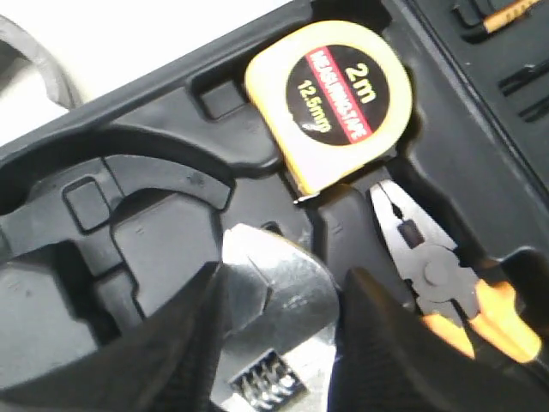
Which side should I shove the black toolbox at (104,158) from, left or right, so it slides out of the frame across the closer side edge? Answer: Right
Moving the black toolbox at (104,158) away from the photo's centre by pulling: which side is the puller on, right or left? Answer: Left
